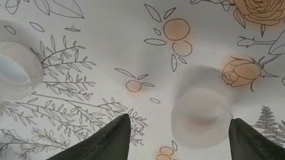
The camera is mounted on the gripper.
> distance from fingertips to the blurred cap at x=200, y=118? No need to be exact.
about 0.02 meters
